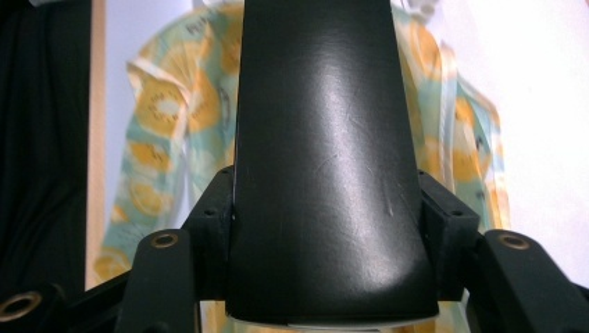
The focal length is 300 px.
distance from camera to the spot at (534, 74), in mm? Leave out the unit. 300
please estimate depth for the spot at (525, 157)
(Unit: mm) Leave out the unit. 271
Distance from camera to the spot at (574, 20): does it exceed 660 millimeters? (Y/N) N
